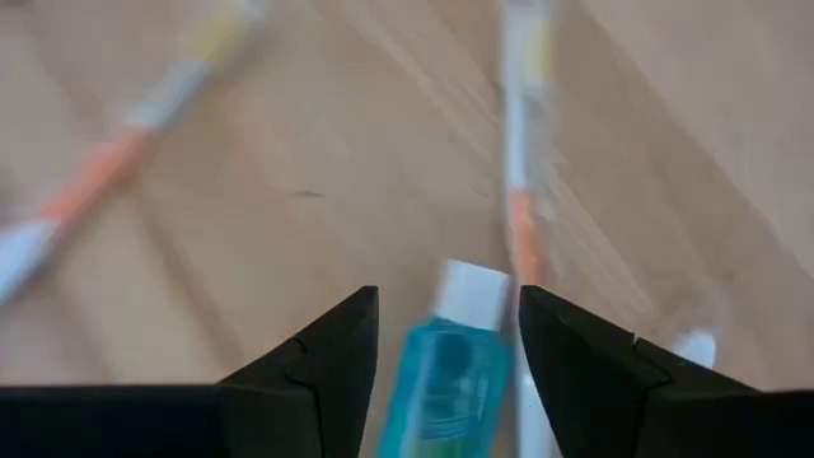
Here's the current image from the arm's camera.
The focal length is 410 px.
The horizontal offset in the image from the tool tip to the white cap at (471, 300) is 1.0cm right.
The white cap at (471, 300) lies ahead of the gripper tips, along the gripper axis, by 2.1cm.
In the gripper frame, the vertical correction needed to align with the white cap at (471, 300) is 1.2cm down.
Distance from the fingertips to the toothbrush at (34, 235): 17.3cm.
